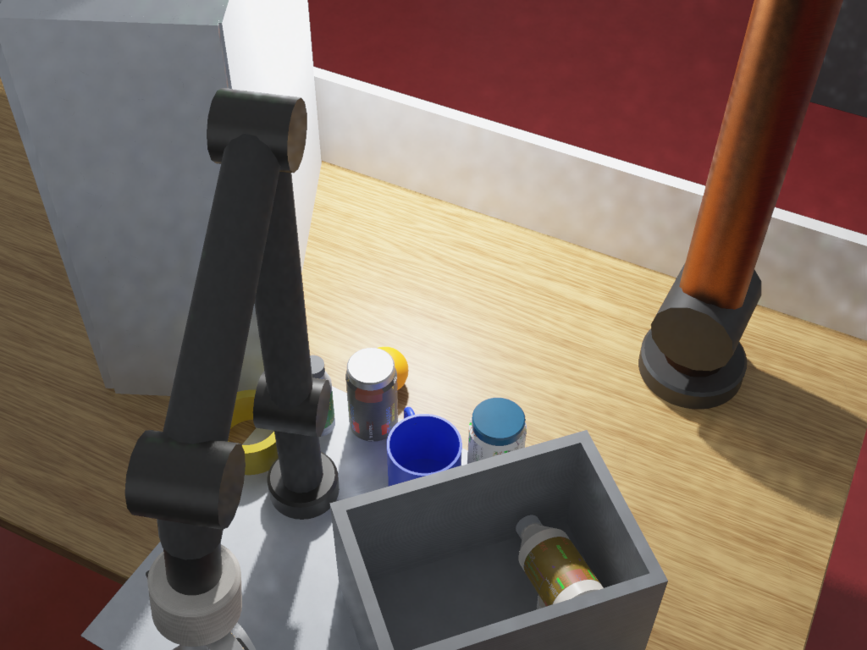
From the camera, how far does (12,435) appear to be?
4.826 feet

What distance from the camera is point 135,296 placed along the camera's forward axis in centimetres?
137.0

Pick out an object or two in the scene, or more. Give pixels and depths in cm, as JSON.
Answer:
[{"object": "bottle", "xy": [553, 563], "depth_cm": 124.1}]

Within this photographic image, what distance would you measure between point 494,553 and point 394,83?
1.94 m

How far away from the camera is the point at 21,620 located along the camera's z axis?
2.00 m

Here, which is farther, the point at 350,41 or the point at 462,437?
the point at 350,41

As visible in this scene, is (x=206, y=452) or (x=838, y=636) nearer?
(x=206, y=452)

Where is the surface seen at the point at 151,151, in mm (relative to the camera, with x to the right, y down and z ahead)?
(-299, -184, 1196)

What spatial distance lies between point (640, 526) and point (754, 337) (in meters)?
0.37

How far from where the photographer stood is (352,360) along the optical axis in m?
1.40

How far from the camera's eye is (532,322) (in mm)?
1608

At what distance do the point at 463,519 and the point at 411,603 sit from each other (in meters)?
0.12

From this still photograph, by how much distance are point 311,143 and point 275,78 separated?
329 mm

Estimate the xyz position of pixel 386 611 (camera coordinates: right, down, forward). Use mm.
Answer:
(-54, 331, 1305)

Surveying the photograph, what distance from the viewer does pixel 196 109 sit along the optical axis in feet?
3.78

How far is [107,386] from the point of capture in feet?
4.98

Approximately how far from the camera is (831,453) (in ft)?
4.80

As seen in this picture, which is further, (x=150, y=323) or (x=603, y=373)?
(x=603, y=373)
